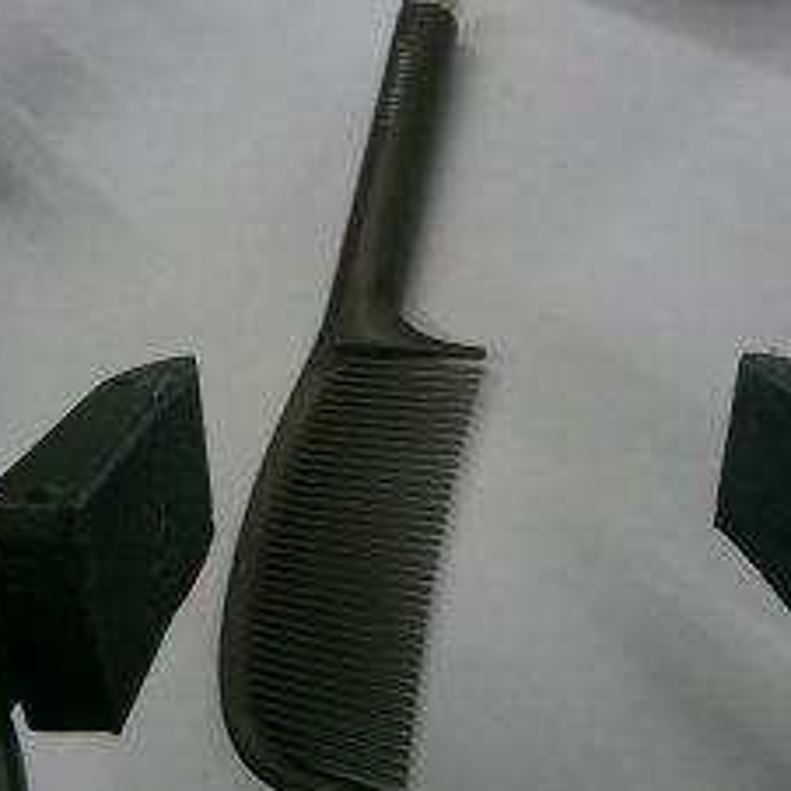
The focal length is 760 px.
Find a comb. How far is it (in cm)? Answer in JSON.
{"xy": [348, 526], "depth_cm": 17.9}
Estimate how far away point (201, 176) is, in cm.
25.5
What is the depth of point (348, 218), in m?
0.207
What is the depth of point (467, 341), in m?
0.194
